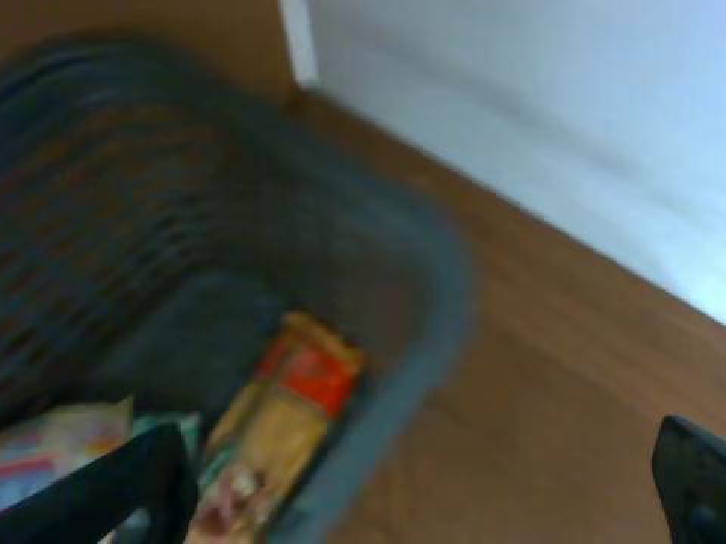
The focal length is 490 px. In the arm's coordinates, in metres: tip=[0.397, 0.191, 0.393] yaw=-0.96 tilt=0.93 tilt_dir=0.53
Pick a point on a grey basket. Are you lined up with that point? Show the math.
Grey basket: pixel (439, 302)
Spot straight below the gripper: (376, 506)
Error right in the image ≈ 0.021 m
Error up in the image ≈ 0.086 m
Image right, in the arm's axes = (cos(yaw), sin(yaw)) = (cos(-0.96), sin(-0.96)) = (0.574, -0.819)
Image up, in the arm's axes = (-sin(yaw), cos(yaw)) = (0.819, 0.574)
Move = error right × image right + error up × image up = 0.021 × (0.574, -0.819) + 0.086 × (0.819, 0.574) = (0.082, 0.032) m
Goal = tip + move = (0.397, 0.191) + (0.082, 0.032) = (0.479, 0.223) m
Distance to move = √(0.082² + 0.032²) = 0.088 m
Lined up (within 0.02 m)? 0.088 ≥ 0.02, so no
